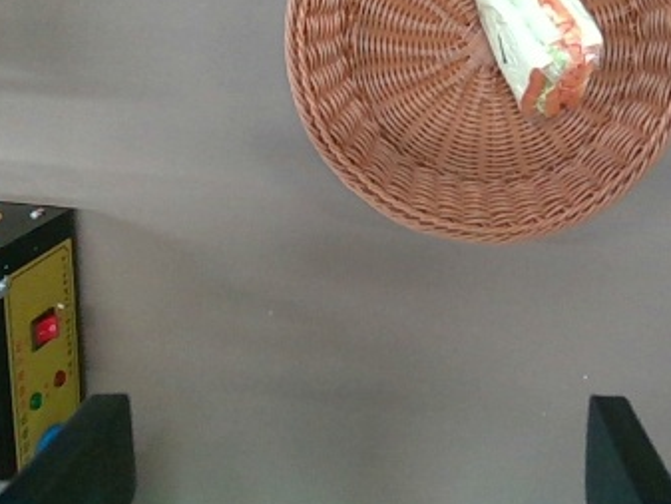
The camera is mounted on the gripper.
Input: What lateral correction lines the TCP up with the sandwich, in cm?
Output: 8.2 to the right
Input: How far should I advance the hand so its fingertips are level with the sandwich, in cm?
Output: 33.7
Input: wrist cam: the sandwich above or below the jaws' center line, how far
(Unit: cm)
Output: 7.2 up
